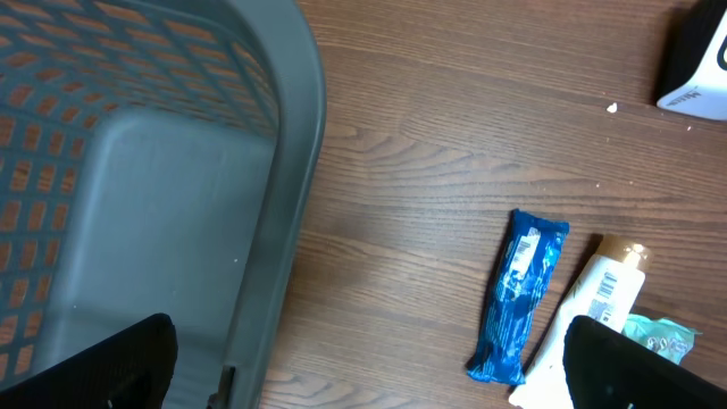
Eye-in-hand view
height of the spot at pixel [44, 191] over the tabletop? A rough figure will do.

7 cm

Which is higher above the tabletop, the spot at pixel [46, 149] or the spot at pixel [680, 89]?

the spot at pixel [46, 149]

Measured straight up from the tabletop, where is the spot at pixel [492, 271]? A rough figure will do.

0 cm

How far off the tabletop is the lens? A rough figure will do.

41 cm

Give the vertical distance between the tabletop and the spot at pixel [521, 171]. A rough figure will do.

0 cm

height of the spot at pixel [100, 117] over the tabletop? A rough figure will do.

3 cm

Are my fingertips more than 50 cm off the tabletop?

no

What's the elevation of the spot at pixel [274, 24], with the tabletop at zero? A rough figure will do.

28 cm

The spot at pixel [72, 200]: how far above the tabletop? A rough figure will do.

3 cm

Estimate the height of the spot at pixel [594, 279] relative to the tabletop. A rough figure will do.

3 cm

